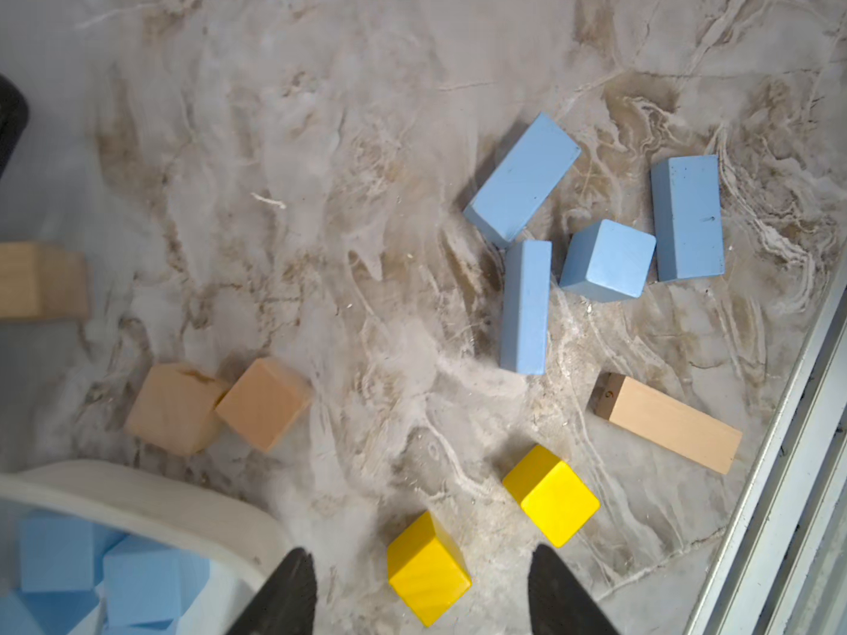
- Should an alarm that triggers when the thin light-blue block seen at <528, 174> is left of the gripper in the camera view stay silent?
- Yes.
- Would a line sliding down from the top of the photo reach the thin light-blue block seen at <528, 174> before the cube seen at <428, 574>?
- Yes.
